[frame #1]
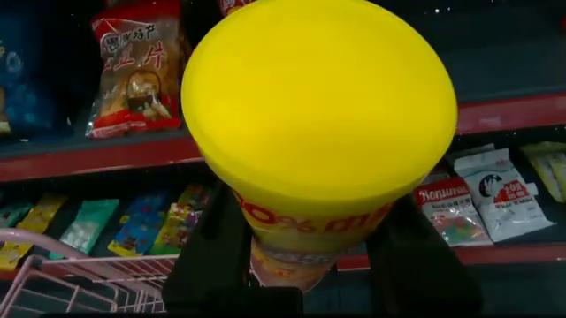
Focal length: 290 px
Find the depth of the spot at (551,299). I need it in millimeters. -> 893 millimetres
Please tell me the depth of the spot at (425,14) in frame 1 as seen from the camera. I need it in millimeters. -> 576 millimetres
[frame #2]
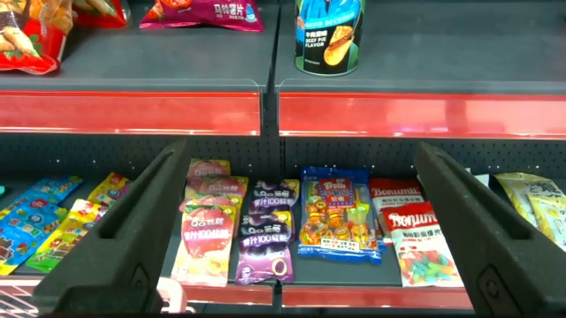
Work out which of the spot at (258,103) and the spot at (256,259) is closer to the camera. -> the spot at (258,103)
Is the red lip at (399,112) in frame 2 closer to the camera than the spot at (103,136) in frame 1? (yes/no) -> yes
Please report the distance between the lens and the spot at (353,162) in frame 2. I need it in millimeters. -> 709 millimetres
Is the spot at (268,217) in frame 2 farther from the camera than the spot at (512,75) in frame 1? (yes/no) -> yes
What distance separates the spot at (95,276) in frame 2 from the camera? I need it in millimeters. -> 64 millimetres
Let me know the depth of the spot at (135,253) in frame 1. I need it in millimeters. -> 762 millimetres
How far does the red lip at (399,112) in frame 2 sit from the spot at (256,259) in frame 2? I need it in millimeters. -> 412 millimetres
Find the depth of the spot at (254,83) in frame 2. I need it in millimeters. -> 259 millimetres
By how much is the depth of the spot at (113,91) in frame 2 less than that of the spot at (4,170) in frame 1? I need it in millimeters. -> 256 millimetres
